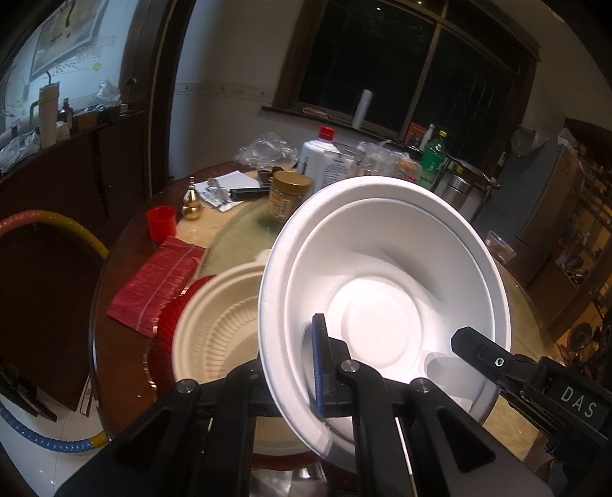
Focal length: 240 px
**Question:** What distance is the spot at <319, 96> from the camera at, in m?
**Answer:** 1.34

**Question:** Of the spot at <311, 106> and the spot at <488, 292>, which sits deeper in the scene?
**Answer:** spot at <311, 106>

**Question:** The spot at <204, 198> further away than the spot at <174, 180>?
**Answer:** no

**Question:** Please verify whether the lens is less than 0.5 metres from the spot at <333, 163>.
**Answer:** yes

